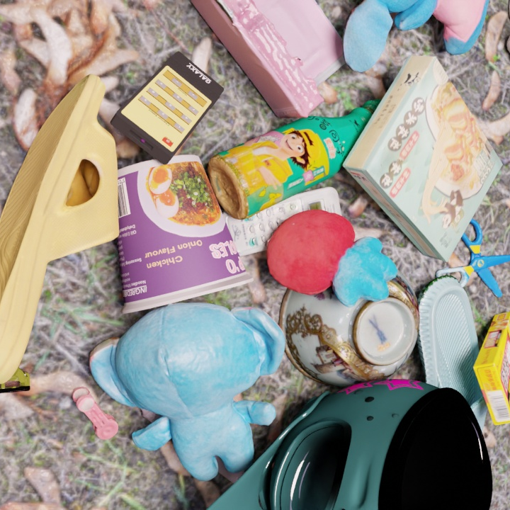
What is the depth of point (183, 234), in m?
0.528
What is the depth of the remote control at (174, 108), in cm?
58.2
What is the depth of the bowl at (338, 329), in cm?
70.0
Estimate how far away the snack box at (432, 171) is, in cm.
71.7
